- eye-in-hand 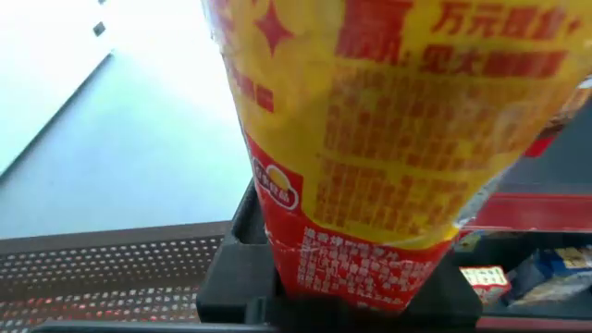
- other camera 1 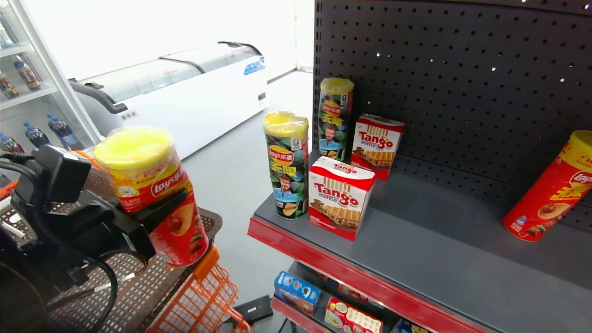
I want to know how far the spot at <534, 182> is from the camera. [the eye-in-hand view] About 11.9 inches
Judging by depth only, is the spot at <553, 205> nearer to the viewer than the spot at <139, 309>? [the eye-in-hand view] Yep
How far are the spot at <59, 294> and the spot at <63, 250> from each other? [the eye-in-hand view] About 3.3 inches
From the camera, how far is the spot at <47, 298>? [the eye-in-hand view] About 14.0 inches
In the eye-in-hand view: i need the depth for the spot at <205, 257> About 13.5 inches
